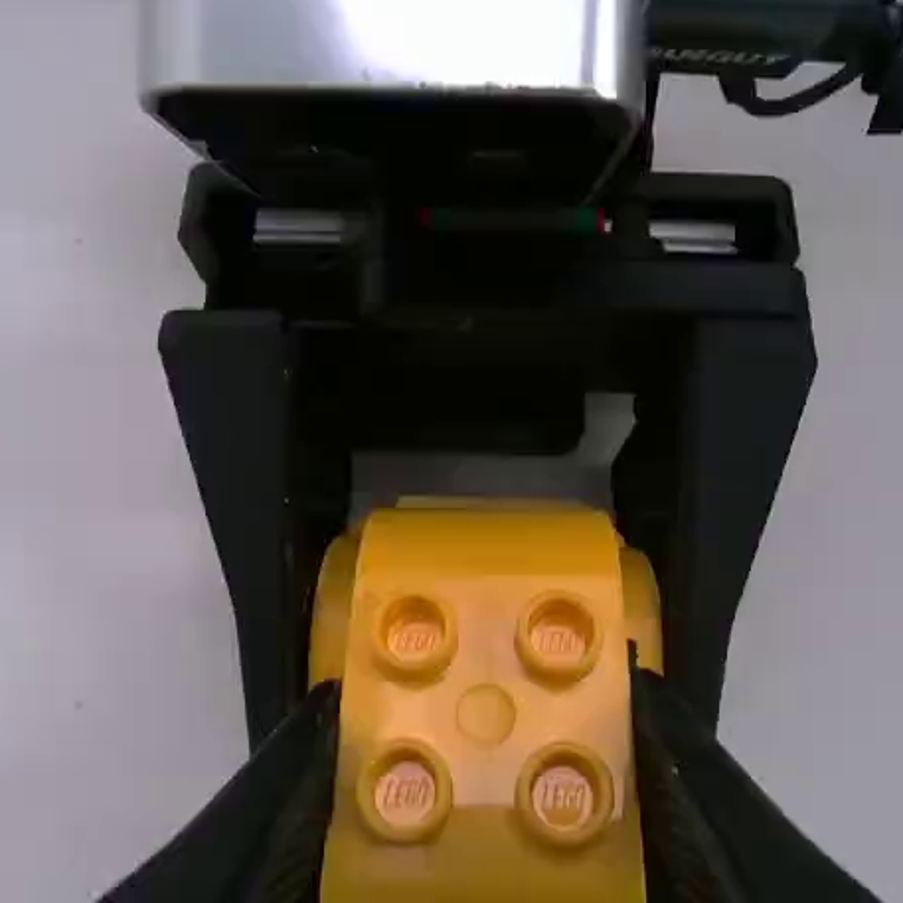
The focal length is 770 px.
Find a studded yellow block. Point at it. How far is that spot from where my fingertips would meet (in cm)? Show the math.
Where the fingertips would meet: pixel (487, 716), depth ≈ 9.5 cm
Studded yellow block: pixel (477, 625), depth ≈ 9.0 cm
Ahead = object depth − fingertip depth = 9.0 − 9.5 = -0.5 cm
Right of the fingertips ≈ -0.1 cm
Down from the fingertips ≈ -1.2 cm
Distance = √(ahead² + right² + down²) = √((-0.5)² + (-0.1)² + (-1.2)²) = 1.3 cm
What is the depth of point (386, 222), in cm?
11.8
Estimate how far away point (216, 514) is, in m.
0.114
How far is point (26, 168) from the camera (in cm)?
24.4
